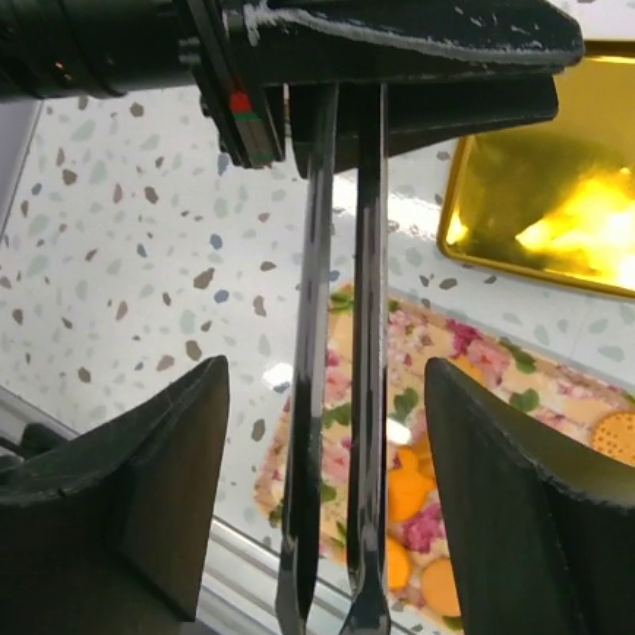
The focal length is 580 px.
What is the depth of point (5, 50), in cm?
16.0
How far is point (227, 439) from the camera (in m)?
0.517
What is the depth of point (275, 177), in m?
0.514
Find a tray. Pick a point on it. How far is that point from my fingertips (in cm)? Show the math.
Where the fingertips would meet: pixel (325, 372), depth ≈ 14.9 cm
Tray: pixel (593, 199), depth ≈ 41.4 cm
Forward = object depth − fingertip depth = 41.4 − 14.9 = 26.5 cm
Right of the fingertips ≈ 19.1 cm
Down from the fingertips ≈ -9.2 cm
Straight-line distance = √(forward² + right² + down²) = √(26.5² + 19.1² + (-9.2)²) = 33.9 cm
